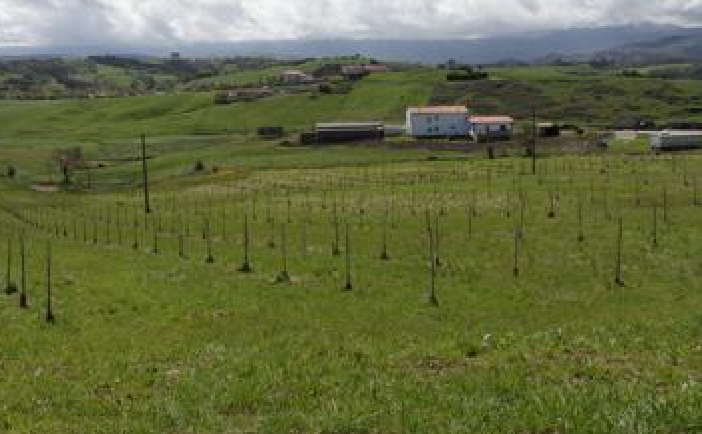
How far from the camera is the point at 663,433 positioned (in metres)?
11.0

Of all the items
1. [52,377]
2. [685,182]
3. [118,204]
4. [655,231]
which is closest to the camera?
[52,377]

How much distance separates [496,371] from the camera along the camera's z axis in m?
14.7

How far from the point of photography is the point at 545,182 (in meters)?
67.3

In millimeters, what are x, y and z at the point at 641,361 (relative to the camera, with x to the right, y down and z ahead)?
(5556, 2746, 15002)

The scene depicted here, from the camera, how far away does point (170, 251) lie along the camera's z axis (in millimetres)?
42165

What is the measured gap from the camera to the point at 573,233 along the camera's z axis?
1640 inches

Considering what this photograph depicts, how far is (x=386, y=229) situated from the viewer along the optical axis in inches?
1852

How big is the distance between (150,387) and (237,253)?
2519 centimetres

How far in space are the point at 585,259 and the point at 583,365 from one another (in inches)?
800

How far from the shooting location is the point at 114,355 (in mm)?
18085

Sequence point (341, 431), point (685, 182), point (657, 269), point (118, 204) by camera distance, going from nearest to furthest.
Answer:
point (341, 431) → point (657, 269) → point (685, 182) → point (118, 204)

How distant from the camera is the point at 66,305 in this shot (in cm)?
2599

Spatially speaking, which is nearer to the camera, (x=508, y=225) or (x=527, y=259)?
(x=527, y=259)

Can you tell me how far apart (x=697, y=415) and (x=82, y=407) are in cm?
984

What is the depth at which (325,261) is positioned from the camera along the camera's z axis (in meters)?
35.9

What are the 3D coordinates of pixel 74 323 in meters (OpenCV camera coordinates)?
(-8.20, 3.14, 23.26)

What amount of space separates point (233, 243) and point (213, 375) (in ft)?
97.7

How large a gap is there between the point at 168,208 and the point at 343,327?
164 feet

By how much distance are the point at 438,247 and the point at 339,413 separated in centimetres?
2679

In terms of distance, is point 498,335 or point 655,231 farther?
point 655,231

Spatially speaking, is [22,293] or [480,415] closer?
[480,415]

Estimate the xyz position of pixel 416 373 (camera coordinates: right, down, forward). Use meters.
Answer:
(1.26, 2.99, 15.11)
